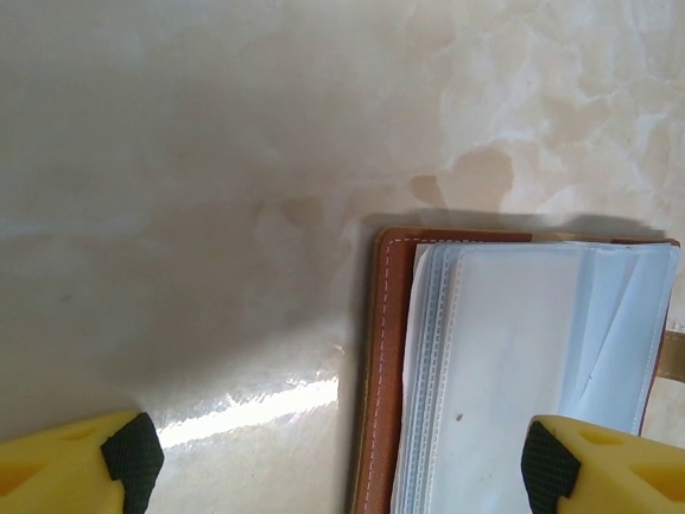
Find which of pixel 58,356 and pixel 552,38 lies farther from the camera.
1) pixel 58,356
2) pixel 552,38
2
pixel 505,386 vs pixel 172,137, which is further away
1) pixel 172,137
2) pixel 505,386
2
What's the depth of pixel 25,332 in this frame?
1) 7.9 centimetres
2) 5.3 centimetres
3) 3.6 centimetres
1
